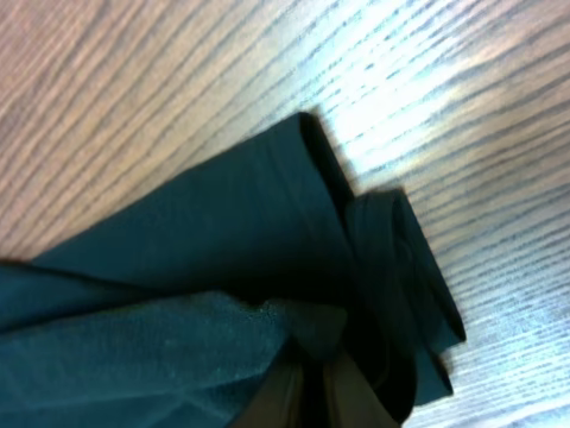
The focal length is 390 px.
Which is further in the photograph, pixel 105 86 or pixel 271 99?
pixel 105 86

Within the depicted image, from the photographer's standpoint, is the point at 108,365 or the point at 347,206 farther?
the point at 108,365

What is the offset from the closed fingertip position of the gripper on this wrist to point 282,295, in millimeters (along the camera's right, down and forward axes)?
(-8, 8, 109)

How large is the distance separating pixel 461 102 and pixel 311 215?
0.083 metres

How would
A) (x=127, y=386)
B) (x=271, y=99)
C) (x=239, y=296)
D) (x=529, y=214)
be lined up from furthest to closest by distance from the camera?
(x=127, y=386)
(x=239, y=296)
(x=271, y=99)
(x=529, y=214)

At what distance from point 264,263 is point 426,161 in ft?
0.314

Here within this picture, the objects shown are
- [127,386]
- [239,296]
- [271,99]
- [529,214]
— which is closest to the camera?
[529,214]

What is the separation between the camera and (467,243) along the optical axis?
0.559 ft

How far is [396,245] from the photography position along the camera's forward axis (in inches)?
6.74

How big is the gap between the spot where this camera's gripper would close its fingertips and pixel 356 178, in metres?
0.103

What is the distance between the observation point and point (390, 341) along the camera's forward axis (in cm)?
18.0

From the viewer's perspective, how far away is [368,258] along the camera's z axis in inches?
6.96

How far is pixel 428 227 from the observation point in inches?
6.89

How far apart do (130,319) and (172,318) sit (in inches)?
1.24

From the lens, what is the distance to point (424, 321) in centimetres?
17.6

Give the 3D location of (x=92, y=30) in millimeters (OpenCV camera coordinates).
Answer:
(-101, -97, 209)

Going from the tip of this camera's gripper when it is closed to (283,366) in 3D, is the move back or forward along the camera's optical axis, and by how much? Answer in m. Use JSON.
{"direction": "back", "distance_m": 0.022}

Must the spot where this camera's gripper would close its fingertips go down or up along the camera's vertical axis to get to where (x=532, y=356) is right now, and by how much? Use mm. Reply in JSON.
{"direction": "down", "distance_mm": 33}

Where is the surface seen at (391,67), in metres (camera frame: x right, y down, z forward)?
(0.046, -0.063, 0.162)

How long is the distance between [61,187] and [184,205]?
0.094 metres

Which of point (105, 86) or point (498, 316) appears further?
point (105, 86)

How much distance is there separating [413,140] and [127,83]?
0.152 meters

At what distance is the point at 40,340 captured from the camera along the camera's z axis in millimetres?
264

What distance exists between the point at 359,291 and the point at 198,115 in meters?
0.120

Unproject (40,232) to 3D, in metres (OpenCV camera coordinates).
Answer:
(-0.161, 0.012, 0.266)

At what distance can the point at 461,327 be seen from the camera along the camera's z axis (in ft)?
0.579

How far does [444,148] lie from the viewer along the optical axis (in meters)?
0.163
